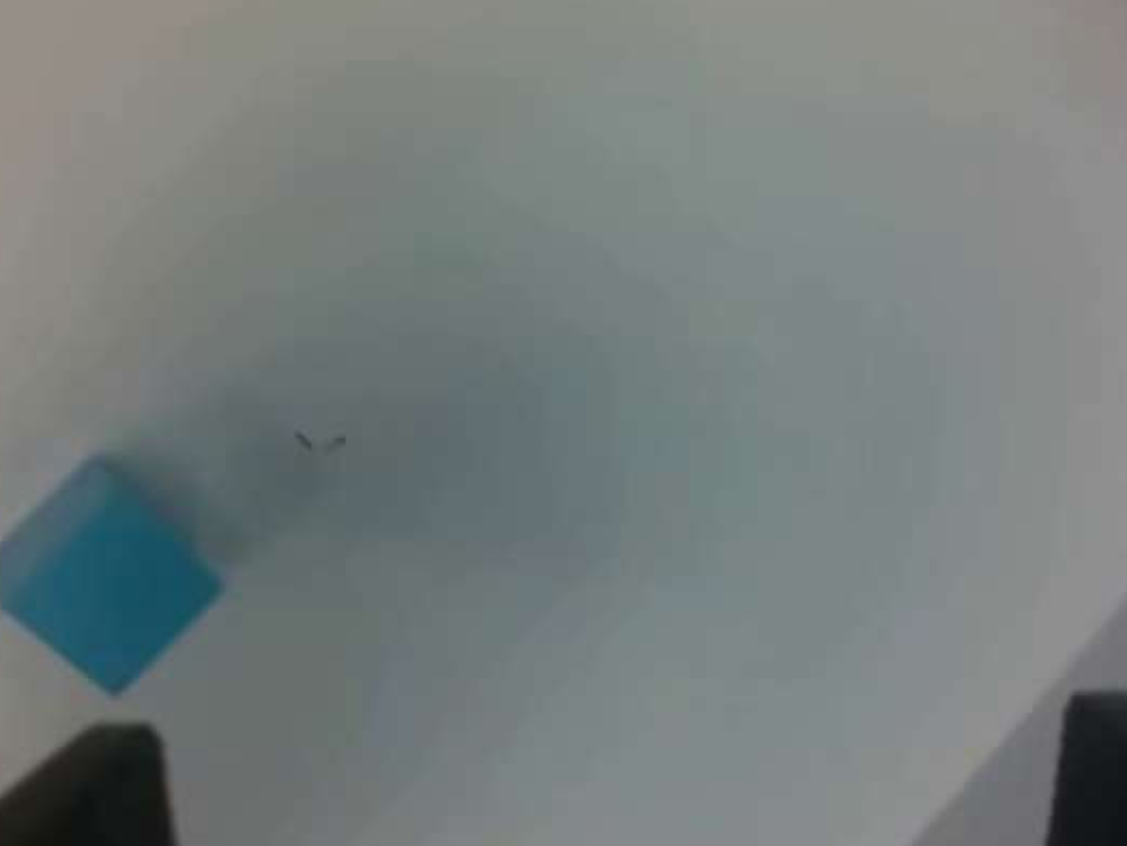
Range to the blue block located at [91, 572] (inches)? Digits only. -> 13.2
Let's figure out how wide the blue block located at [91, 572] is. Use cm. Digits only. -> 5.5
